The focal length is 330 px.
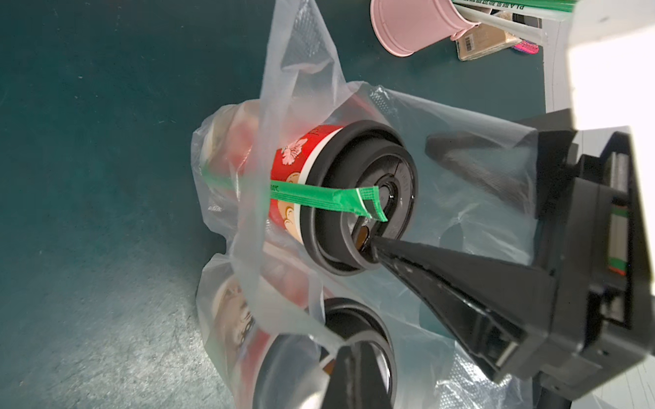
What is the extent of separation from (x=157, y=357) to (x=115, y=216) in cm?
11.6

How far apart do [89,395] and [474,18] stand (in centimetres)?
47.3

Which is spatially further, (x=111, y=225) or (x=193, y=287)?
(x=193, y=287)

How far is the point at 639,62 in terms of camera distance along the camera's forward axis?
0.064m

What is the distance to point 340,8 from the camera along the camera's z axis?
0.374m

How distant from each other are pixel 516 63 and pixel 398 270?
0.569 m

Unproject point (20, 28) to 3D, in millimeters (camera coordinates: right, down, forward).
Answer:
(-217, -118, 246)

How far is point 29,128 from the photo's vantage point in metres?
0.252

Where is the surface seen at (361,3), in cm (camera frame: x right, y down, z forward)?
(4.2, -23.1, 38.9)

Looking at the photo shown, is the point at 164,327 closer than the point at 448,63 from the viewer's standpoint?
Yes

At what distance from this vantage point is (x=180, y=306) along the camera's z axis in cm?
30.8

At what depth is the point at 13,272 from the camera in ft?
0.831

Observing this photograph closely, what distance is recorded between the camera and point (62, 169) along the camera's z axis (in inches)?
10.36

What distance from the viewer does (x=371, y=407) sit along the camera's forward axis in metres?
0.073

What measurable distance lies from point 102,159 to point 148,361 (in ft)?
0.523

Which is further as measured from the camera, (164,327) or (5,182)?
(164,327)

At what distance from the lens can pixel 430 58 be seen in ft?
1.485
